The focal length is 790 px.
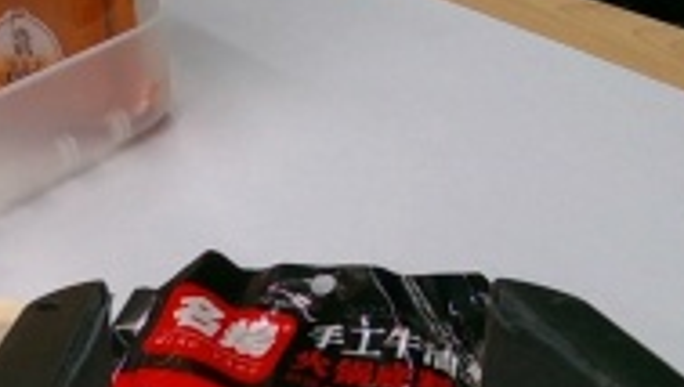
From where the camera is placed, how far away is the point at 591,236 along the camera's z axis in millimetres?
272

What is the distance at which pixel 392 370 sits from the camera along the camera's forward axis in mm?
214

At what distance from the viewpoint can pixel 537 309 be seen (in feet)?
0.311

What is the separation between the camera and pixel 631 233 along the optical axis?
0.272 metres

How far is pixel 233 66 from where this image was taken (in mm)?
382

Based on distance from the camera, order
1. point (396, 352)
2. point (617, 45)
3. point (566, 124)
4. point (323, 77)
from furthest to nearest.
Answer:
1. point (617, 45)
2. point (323, 77)
3. point (566, 124)
4. point (396, 352)

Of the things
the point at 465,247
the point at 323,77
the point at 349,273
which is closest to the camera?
the point at 349,273

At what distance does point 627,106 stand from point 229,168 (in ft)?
0.516

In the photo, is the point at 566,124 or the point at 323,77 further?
the point at 323,77

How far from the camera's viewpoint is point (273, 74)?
0.373 metres

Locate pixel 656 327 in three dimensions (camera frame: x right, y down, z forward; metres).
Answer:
(0.091, 0.040, 0.240)

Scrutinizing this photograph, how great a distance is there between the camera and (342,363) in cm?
21.8

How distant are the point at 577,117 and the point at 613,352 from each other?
0.832ft

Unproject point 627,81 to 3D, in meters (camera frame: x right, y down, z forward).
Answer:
(0.114, -0.044, 0.344)

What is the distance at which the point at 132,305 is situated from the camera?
0.239 m

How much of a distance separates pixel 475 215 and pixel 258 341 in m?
0.099

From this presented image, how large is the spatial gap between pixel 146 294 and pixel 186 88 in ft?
0.500

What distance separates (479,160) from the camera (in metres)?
0.310

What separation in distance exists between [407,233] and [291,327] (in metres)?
0.066

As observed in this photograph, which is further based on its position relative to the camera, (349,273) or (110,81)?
(110,81)

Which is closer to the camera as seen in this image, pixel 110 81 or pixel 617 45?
pixel 110 81

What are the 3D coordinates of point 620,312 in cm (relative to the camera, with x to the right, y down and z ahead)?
(8.2, 3.6, 24.5)
